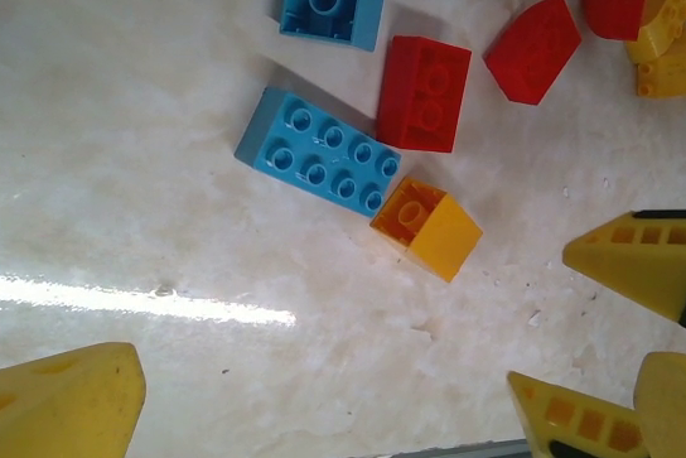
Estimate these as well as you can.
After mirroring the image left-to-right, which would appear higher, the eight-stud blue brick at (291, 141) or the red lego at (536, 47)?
The red lego
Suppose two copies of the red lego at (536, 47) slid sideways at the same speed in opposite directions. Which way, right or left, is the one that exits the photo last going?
Left
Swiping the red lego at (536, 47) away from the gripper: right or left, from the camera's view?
Right
